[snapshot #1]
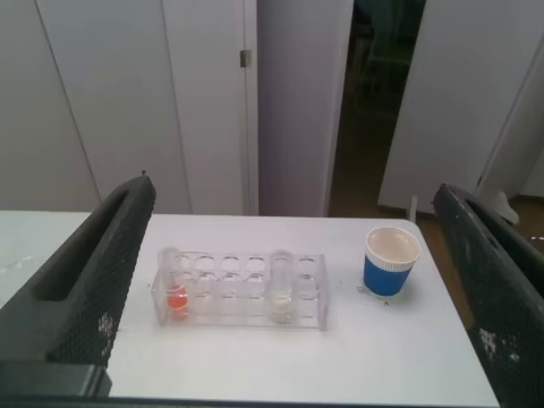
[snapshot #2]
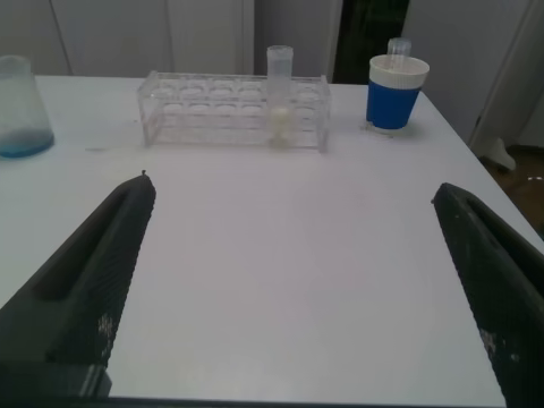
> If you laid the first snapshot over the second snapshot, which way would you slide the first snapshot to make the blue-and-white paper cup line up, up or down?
up
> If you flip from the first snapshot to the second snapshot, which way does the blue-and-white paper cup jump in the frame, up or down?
up
